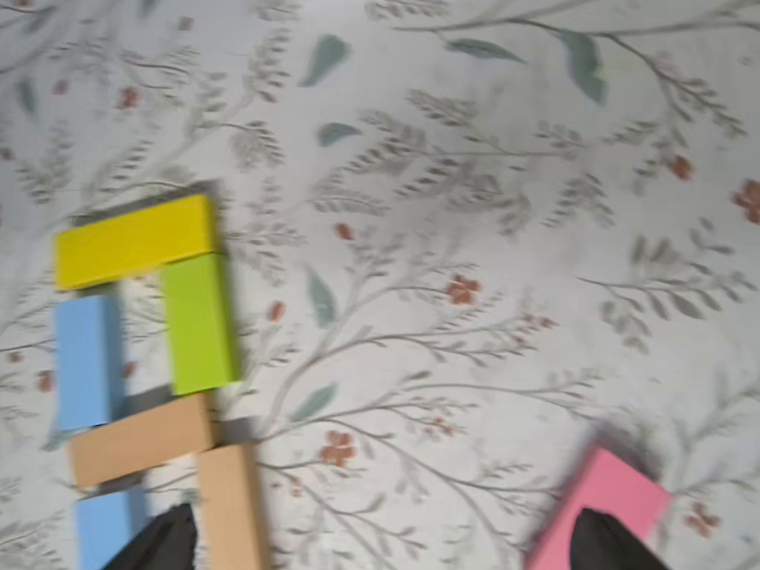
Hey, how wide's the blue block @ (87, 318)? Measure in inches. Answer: 1.3 inches.
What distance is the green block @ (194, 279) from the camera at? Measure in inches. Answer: 9.5 inches.
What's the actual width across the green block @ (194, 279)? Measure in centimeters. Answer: 3.3 centimeters.
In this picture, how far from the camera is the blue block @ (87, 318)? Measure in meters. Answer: 0.249 meters.
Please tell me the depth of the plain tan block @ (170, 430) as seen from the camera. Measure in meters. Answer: 0.233 meters.
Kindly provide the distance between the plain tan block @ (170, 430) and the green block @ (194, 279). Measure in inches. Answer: 2.7 inches.
